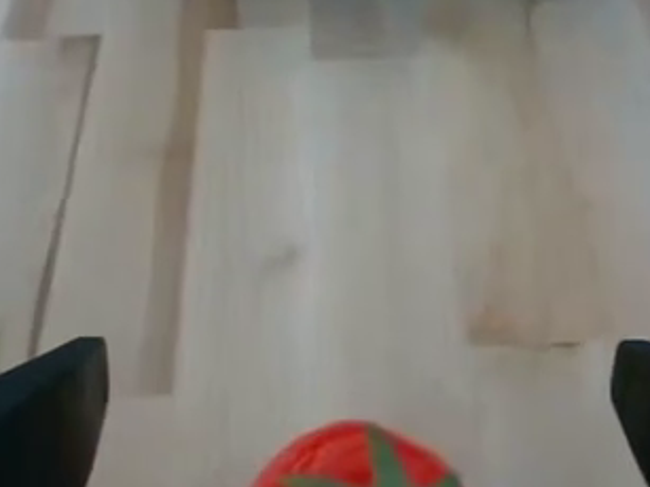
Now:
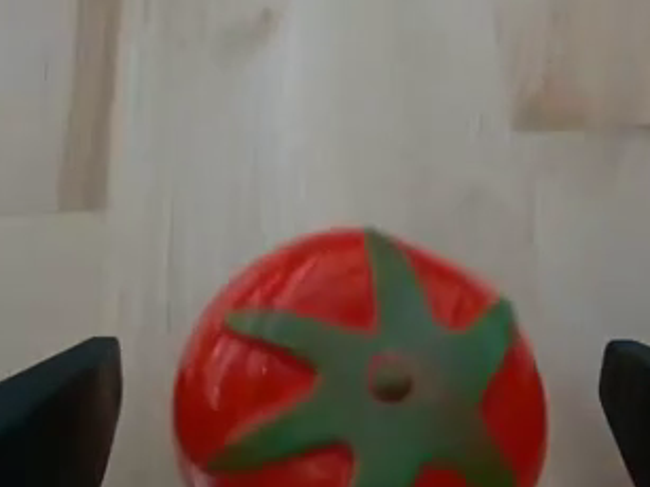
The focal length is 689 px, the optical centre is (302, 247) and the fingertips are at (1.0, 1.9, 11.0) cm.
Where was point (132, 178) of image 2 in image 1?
[195, 370]
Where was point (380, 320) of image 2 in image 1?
[376, 483]
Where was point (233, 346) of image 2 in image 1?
out of view
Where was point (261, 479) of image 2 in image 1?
out of view
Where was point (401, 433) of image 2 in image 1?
out of view
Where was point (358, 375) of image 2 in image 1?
out of view
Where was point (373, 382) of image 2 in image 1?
out of view
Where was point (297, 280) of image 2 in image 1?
[322, 456]
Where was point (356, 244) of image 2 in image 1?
[360, 433]
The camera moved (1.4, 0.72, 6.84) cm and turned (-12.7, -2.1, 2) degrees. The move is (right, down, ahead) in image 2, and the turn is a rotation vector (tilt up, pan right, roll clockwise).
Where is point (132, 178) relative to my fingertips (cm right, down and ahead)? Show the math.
Match in image 1: (195, 370)
Lens distortion: small
Without the rotation = (195, 370) rotated by (12.7, 2.1, -2) degrees = (224, 219)
Disparity in x = 224 - 132 = 92 px
Pixels from centre = 224 - 302 = -78 px
Depth = (focal length * move right - pixels from centre * move ahead) / disparity = (689 * 1.4 - (-78) * 6.84) / 92 = (964.6 - (-533.52)) / 92 = 1498.12 / 92 = 16.3 cm
Right of the camera = (x - centre x) * depth / focal length = (132 - 302) * 16.3 / 689 = -4.0 cm
Down from the camera = (y - centre y) * depth / focal length = (178 - 247) * 16.3 / 689 = -1.6 cm
Offset = (right, down, depth) - fingertips = (-4.0, -1.6, 16.3) - (1.0, 1.9, 11.0) = (-5.0, -3.5, 5.3) cm
Would the fingertips close on that exact spot? no
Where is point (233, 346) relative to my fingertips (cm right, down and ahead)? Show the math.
Match in image 1: out of view, so can't triangulate
Estimated depth ≈ 10.0 cm
Right of the camera = (x - centre x) * depth / focal length = (233 - 302) * 10.0 / 689 = -1.0 cm
Down from the camera = (y - centre y) * depth / focal length = (346 - 247) * 10.0 / 689 = 1.4 cm
Offset = (right, down, depth) - fingertips = (-1.0, 1.4, 10.0) - (1.0, 1.9, 11.0) = (-2.0, -0.5, -1.0) cm
Would the fingertips close on that exact spot? yes
